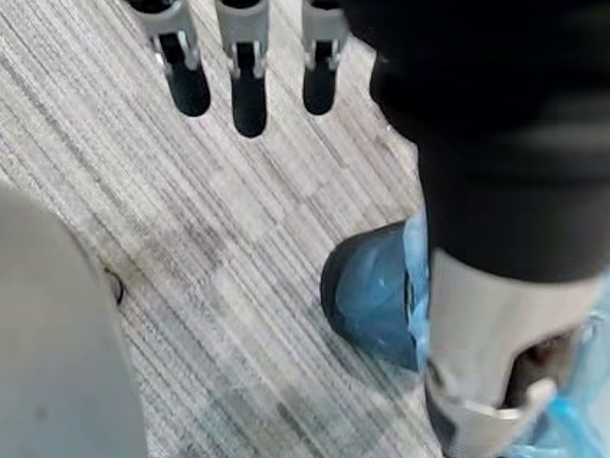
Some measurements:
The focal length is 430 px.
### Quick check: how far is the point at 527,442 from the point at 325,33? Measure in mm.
The straight-line distance between the point at 527,442 and the point at 325,33 is 342 mm.

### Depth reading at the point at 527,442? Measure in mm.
The image puts the point at 527,442 at a depth of 342 mm.

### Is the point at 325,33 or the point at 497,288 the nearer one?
Of the point at 325,33 and the point at 497,288, nearest the camera position is the point at 497,288.

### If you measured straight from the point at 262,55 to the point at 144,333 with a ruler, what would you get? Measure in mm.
Taking depth into account, the point at 262,55 and the point at 144,333 are 457 mm apart.

